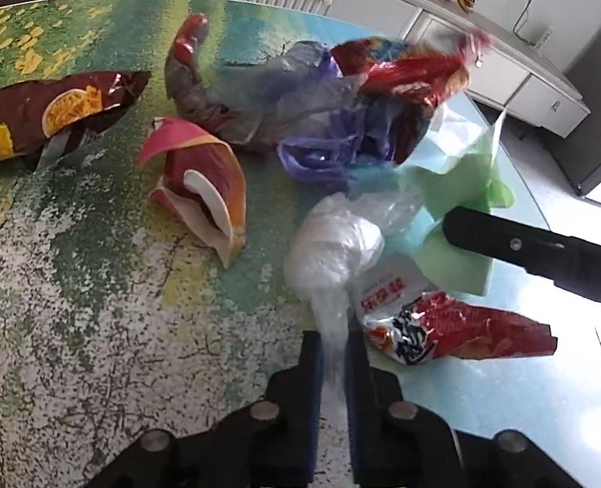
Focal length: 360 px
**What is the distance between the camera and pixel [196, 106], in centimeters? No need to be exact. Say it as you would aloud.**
sixteen centimetres

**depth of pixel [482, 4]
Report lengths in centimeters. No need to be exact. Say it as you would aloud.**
one hundred fourteen centimetres

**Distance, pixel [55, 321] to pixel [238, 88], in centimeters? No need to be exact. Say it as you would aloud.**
fourteen centimetres

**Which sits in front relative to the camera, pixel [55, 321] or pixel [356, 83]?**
pixel [55, 321]

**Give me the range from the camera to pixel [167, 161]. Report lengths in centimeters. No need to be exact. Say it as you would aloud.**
thirteen centimetres

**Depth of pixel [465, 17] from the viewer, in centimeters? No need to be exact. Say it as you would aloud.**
ninety-eight centimetres

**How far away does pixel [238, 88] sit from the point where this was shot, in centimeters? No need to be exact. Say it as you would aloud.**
seventeen centimetres

